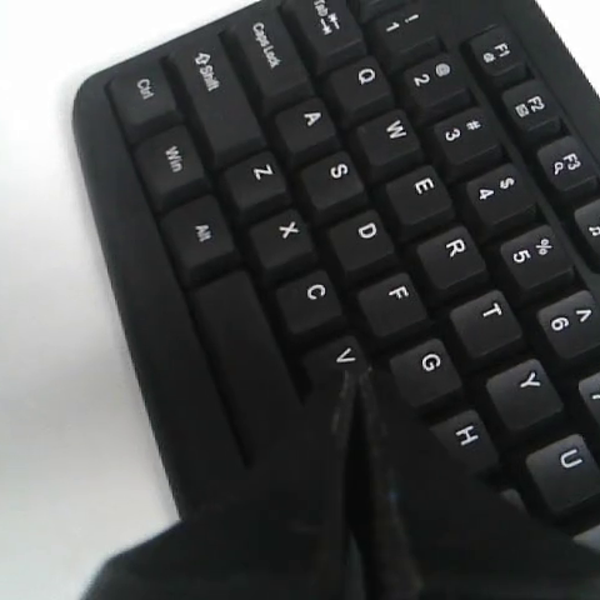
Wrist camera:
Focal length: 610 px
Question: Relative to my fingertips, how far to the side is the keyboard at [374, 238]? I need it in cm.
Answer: 0.6 cm right

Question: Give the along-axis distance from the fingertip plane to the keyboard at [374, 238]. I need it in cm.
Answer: 5.4 cm

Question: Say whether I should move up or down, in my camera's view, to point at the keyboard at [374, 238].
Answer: Up

